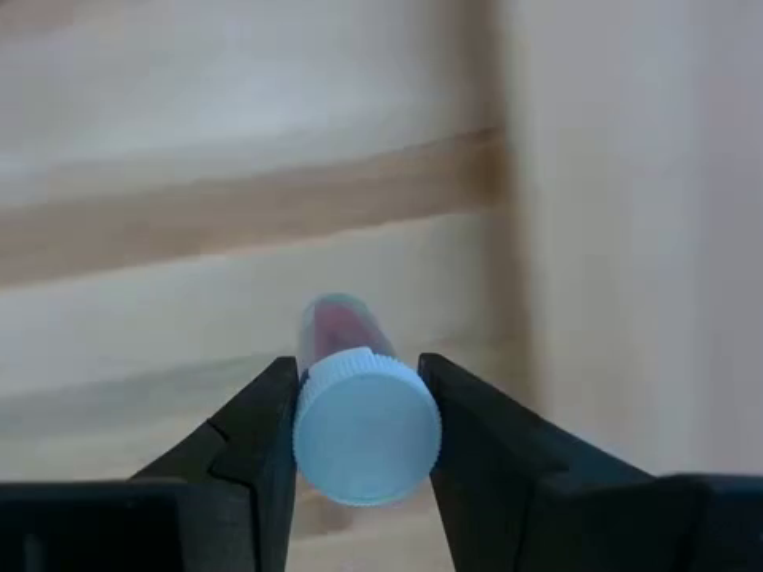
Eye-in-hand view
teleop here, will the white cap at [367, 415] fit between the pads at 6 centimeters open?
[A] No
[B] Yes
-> B
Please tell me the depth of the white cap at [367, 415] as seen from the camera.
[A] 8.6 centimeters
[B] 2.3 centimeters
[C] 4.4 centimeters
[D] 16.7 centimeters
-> A
